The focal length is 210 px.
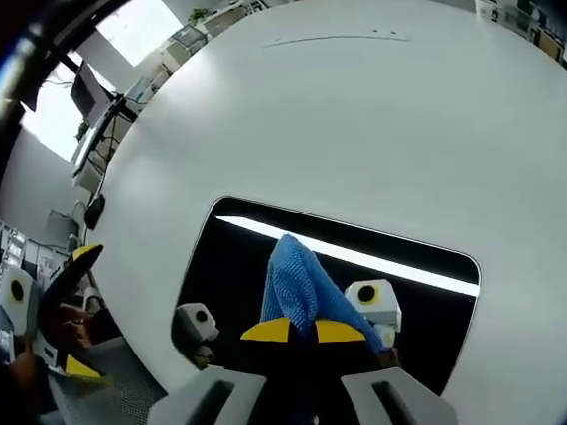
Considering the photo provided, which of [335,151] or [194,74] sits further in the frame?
[194,74]

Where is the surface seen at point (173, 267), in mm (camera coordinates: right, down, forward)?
(-115, 55, 190)

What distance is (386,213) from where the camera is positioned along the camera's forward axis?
5.22 inches

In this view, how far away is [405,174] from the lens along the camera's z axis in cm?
13.8

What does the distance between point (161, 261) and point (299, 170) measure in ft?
0.584

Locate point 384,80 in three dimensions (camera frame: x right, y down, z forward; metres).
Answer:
(0.113, -0.154, 0.184)

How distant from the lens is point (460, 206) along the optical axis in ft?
0.367

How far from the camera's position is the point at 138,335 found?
0.592ft

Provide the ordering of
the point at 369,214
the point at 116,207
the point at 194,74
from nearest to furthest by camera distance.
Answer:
the point at 369,214, the point at 116,207, the point at 194,74

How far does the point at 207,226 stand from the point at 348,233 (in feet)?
0.413

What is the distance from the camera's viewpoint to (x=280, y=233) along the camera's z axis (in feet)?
0.505

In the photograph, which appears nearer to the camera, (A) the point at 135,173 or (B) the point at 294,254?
(B) the point at 294,254

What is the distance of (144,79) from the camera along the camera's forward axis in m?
2.805

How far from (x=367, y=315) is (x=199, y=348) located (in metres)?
0.142

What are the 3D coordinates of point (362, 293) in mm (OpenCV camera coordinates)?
(48, 48, 112)

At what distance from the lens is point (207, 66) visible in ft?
1.401

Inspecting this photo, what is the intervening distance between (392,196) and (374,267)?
2.12 inches

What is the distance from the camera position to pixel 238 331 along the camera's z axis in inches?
5.37

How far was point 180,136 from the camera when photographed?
29.2 centimetres

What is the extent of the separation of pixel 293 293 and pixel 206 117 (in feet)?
0.946

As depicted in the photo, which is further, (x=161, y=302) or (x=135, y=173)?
(x=135, y=173)

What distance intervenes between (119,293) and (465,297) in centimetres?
39.3

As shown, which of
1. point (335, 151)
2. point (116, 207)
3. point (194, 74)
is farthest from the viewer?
point (194, 74)
